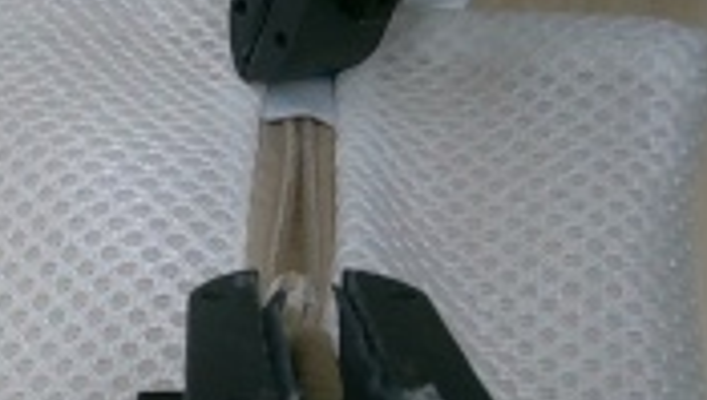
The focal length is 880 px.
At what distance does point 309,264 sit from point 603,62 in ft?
0.203

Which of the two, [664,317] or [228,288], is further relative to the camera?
[664,317]

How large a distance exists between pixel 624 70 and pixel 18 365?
11.3 cm

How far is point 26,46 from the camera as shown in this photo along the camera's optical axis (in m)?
0.164

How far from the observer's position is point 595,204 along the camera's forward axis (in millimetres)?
149

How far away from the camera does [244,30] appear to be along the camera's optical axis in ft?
0.508

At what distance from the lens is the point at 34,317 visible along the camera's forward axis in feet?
0.446

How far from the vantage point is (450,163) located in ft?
0.500

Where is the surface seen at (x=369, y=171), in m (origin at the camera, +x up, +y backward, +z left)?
(0.005, -0.151, -0.002)

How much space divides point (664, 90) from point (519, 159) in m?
0.027

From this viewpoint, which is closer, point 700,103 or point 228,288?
point 228,288

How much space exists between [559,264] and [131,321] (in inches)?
2.70

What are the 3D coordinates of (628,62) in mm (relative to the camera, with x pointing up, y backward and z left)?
(23, -160, -46)

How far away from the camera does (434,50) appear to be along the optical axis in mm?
165

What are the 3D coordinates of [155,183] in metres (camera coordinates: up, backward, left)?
(0.003, -0.150, 0.034)

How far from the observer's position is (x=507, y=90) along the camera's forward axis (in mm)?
160

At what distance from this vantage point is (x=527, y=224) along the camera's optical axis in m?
0.147

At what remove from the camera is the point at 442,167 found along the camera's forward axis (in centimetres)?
15.2

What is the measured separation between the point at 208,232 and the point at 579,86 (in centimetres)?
6.8

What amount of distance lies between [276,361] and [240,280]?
0.012 meters
